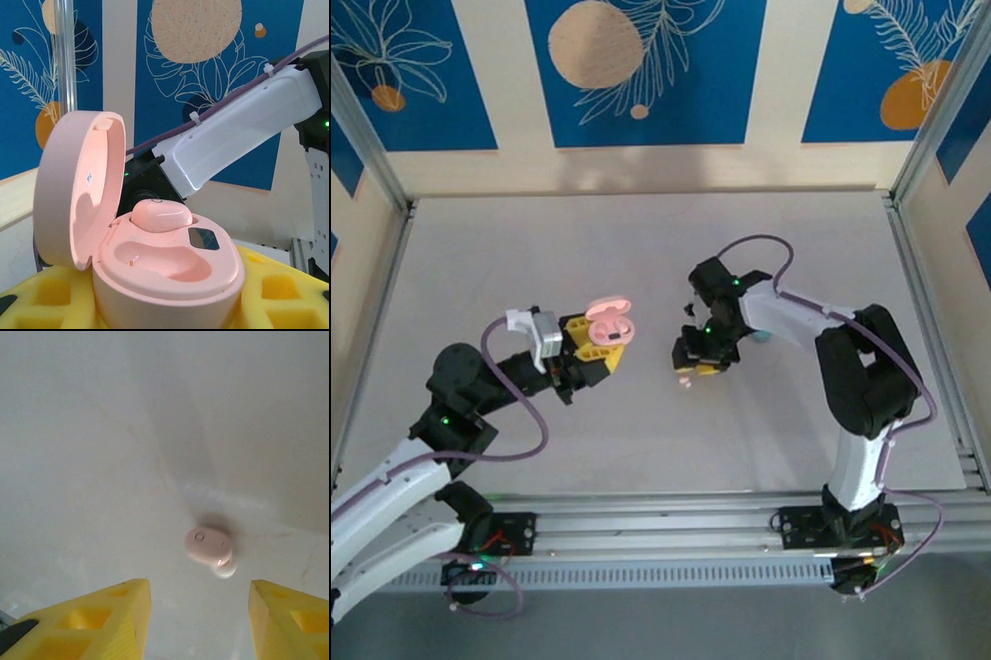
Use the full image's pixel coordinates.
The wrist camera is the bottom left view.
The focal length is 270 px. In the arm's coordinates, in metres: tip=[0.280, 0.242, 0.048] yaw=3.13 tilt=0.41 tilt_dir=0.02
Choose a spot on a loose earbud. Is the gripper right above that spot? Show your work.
Loose earbud: pixel (210, 545)
Where the gripper would land: (223, 550)
Offset right in the picture: about -0.006 m
Offset up in the picture: about 0.000 m
Picture right, in the arm's axes = (cos(yaw), sin(yaw)) = (cos(3.13), sin(3.13)) = (-1.000, 0.012)
Picture up, in the arm's axes = (-sin(yaw), cos(yaw)) = (-0.012, -1.000)
Move = offset right * picture right + offset up * picture up = -0.006 * (-1.000, 0.012) + 0.000 * (-0.012, -1.000) = (0.006, 0.000) m
Goal = tip + move = (0.280, 0.242) + (0.006, 0.000) = (0.286, 0.242) m
Distance to move = sqrt(0.006^2 + 0.000^2) = 0.006 m
Lined up (within 0.02 m)? 0.006 < 0.02, so yes
